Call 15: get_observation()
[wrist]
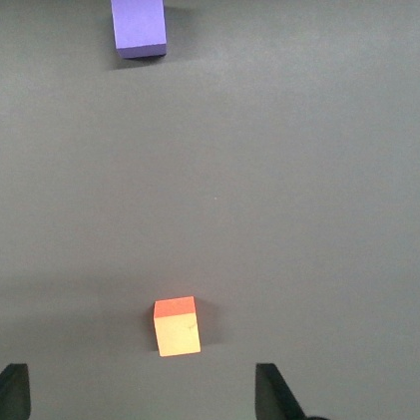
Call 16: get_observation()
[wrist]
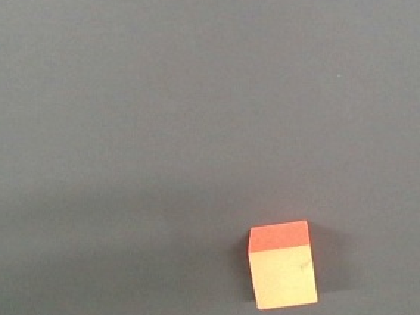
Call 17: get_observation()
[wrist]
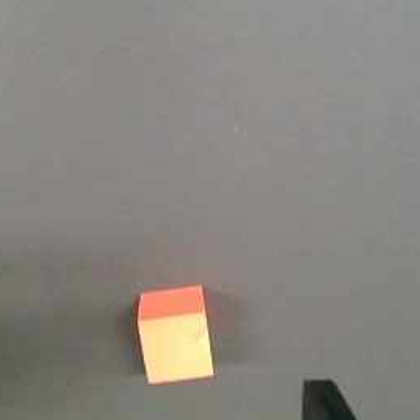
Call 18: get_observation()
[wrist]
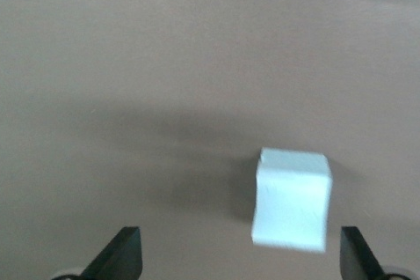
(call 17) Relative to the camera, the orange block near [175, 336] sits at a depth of 55.6 centimetres.
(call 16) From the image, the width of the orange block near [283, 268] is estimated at 6.1 centimetres.
